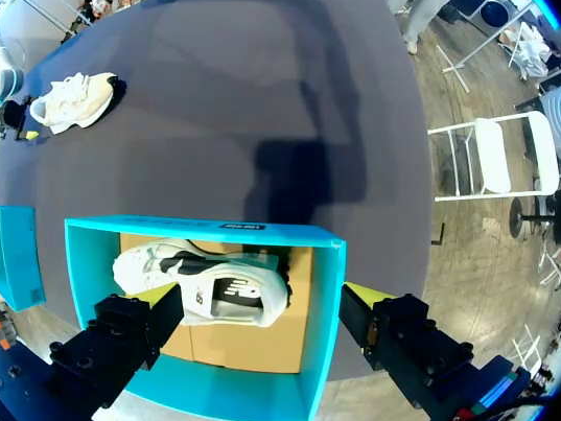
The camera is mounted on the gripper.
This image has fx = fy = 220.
**how far is the spot at x=224, y=258 from the spot at x=426, y=84 in real life**
~170.3 cm

**If you measured straight from the spot at x=137, y=327 to the spot at x=406, y=51 with a ruler, what would you get?**
~61.0 cm

**please estimate depth for the spot at x=426, y=84**
~113.0 cm

**Range to the spot at x=246, y=287?**
~30.2 cm

**Which one is closer to the lens, the spot at x=406, y=51 or the spot at x=137, y=327, in this image?**
the spot at x=137, y=327

**Give the depth of the spot at x=445, y=221 relative to the camera.**
~114.8 cm

**Camera distance of the spot at x=93, y=261?**
~26.1 cm

**Not the pixel distance, the real one: how far is the spot at x=93, y=261 from the spot at x=445, y=221?**
~164.7 cm

